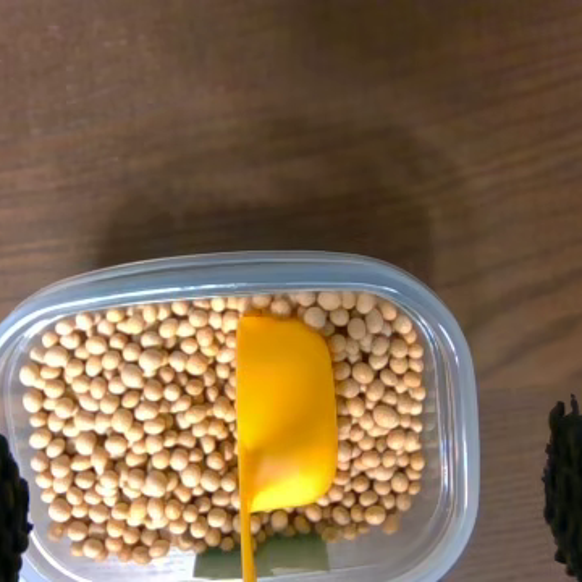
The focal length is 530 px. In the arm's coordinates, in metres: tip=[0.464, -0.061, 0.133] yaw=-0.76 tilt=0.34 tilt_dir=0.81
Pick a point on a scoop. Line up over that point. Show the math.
Scoop: at (285, 377)
Where the gripper would land: (268, 380)
Offset right in the image ≈ 0.005 m
Offset up in the image ≈ 0.001 m
Image right, in the arm's axes = (cos(yaw), sin(yaw)) = (cos(-0.76), sin(-0.76)) = (0.725, -0.689)
Image up, in the arm's axes = (-sin(yaw), cos(yaw)) = (0.689, 0.725)
Move = offset right * image right + offset up * image up = 0.005 * (0.725, -0.689) + 0.001 * (0.689, 0.725) = (0.004, -0.003) m
Goal = tip + move = (0.464, -0.061) + (0.004, -0.003) = (0.468, -0.064) m
Length of the move = sqrt(0.004^2 + (-0.003)^2) = 0.005 m
Already lined up (within 0.02 m)? 0.005 < 0.02, so yes
